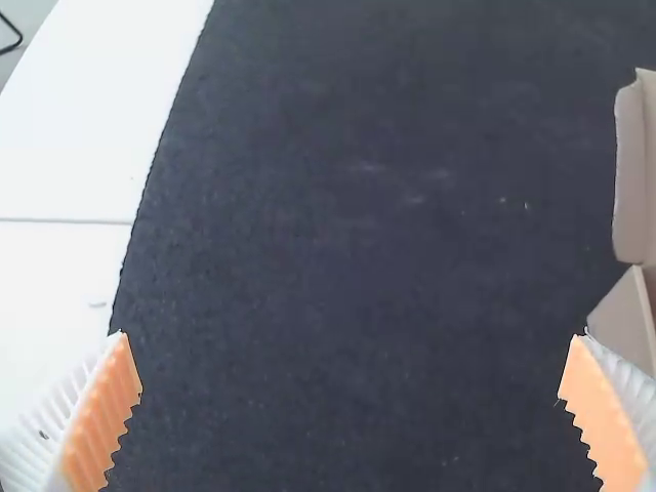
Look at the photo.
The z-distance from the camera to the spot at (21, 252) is 16.3 in.
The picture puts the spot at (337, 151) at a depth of 17.8 in.
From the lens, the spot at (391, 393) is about 14.1 in away.
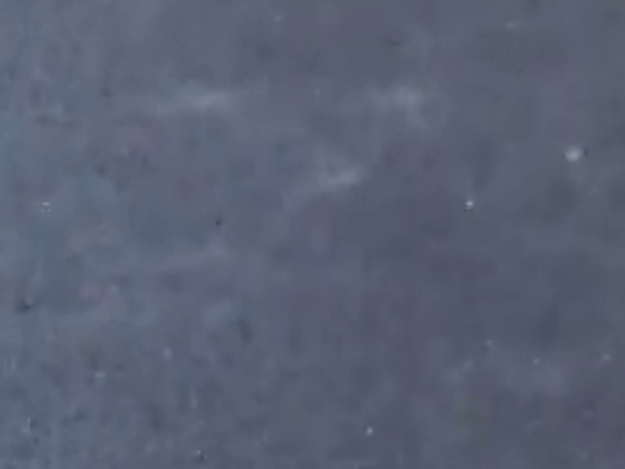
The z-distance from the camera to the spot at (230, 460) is 12.6 in.
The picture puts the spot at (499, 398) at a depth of 12.9 in.
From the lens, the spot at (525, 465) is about 12.6 in away.
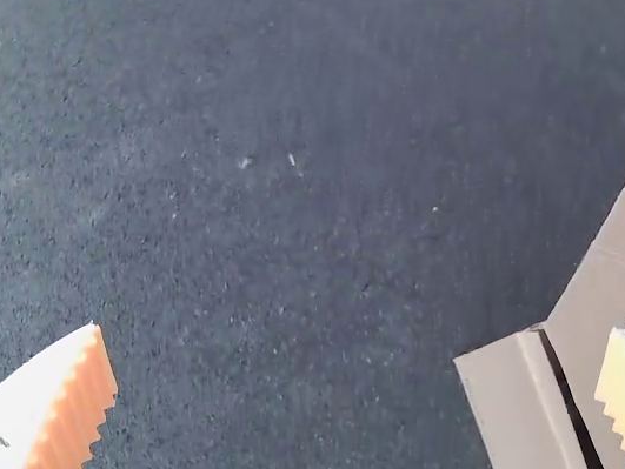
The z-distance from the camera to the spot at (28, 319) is 9.7 in.
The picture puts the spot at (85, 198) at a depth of 10.3 in.
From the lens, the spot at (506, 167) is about 10.5 in away.
